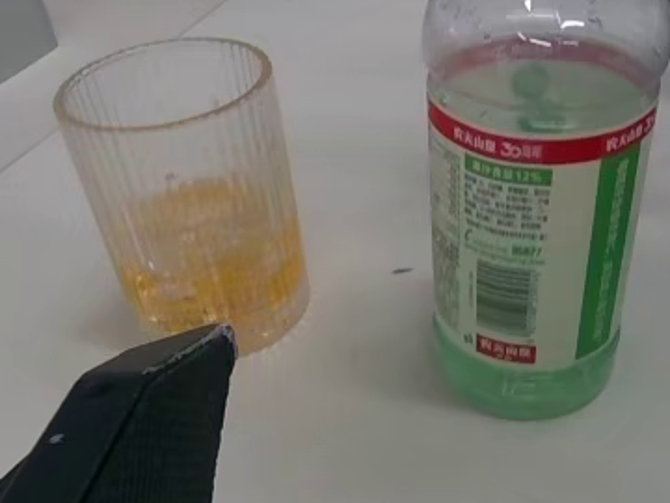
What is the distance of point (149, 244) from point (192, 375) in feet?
0.516

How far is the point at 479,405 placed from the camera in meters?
0.234

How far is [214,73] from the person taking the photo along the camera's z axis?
0.872 ft

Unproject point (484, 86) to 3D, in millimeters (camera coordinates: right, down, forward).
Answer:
(38, -41, 183)

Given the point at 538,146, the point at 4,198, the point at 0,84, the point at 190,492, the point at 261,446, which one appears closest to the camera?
the point at 190,492

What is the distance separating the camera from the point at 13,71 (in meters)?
0.495

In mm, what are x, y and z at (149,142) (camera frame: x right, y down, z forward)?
(-52, -31, 215)

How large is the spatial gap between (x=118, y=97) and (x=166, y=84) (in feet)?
0.058

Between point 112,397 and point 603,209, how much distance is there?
0.494 feet

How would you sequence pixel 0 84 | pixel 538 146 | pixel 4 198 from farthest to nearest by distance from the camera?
pixel 0 84
pixel 4 198
pixel 538 146

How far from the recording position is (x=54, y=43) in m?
0.525

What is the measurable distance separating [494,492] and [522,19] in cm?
13.1

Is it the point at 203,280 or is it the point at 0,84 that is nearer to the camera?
the point at 203,280

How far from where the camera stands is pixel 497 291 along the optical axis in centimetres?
21.0

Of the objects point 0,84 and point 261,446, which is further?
point 0,84

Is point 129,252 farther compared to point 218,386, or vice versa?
point 129,252

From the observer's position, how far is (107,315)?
0.974ft

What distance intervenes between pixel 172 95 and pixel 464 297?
129 mm

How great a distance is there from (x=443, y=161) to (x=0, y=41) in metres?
0.381

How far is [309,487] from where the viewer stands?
0.222 meters

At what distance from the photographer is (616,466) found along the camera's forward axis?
0.209 metres

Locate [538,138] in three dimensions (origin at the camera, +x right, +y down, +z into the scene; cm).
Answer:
(5.1, -2.8, 18.1)

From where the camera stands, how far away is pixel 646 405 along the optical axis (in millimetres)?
225
